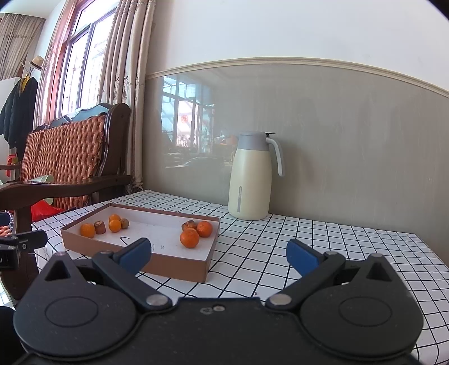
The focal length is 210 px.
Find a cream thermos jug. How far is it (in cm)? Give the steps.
Location: (250, 180)
Opposite edges: (252, 220), (261, 131)
Size in pixels = √((261 − 252)² + (220 − 131)²) = 89 px
Physical size ≈ 26.8 cm
Distance = focal length × physical size / size in pixels = 210 × 26.8 / 89 = 63.2 cm
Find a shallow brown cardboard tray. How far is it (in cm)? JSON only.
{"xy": [174, 267], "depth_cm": 32.8}
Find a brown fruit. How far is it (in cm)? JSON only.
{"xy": [189, 225], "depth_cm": 49.9}
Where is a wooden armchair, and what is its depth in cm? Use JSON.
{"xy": [64, 157], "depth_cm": 92.8}
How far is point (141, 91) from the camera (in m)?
0.850
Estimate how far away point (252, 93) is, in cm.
69.7
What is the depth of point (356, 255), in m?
0.415
